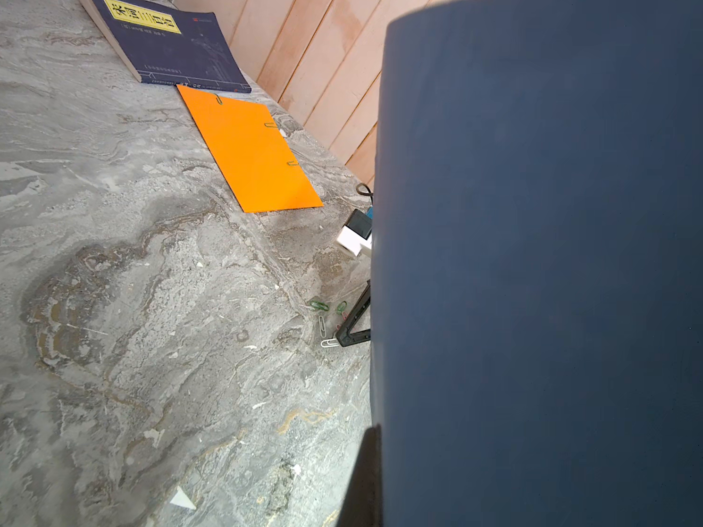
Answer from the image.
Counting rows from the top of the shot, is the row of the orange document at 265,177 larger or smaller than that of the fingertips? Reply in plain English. The row number is smaller for the orange document at 265,177.
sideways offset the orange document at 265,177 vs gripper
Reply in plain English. Maybe 170 mm left.
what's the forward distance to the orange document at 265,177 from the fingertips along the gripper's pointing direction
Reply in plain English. Roughly 403 mm.
